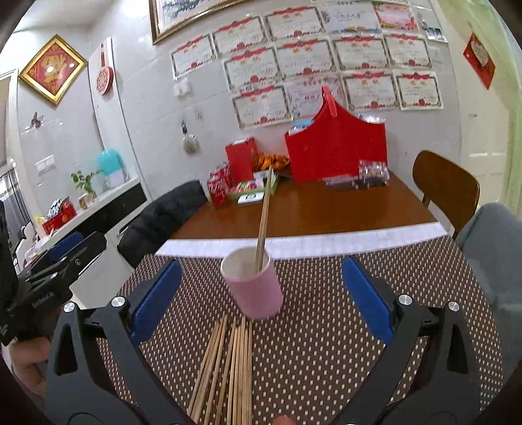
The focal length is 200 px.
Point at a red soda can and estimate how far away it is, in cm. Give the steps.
Position in the image: (218, 195)
Endpoints: (212, 176), (222, 206)
Size in the image = sqrt((222 - 212)**2 + (206 - 176)**2) = 32 px
Actual size ~ 12.1 cm
Distance from the camera = focal length * actual size / size in the image = 200 * 12.1 / 32 = 75.6 cm
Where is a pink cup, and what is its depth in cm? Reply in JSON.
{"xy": [256, 293], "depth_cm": 27.8}
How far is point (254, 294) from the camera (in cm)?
27.9
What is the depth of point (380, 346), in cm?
19.4
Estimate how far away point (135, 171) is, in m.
1.253
